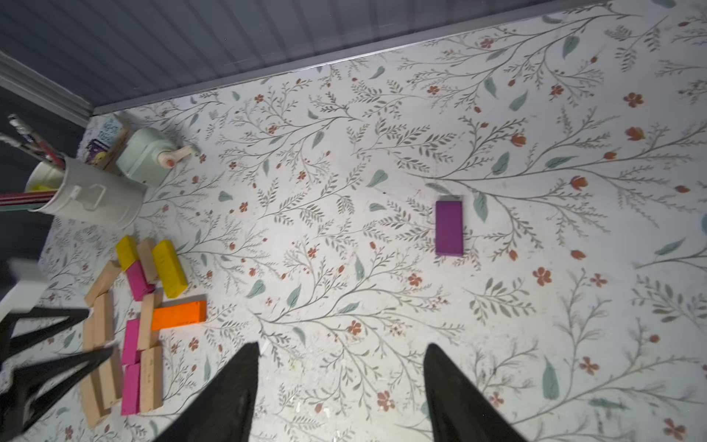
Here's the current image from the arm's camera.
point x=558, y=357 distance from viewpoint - 239 mm
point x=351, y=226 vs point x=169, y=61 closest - Point x=351, y=226
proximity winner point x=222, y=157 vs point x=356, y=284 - Point x=356, y=284
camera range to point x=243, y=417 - 82 mm
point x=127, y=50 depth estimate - 480 mm
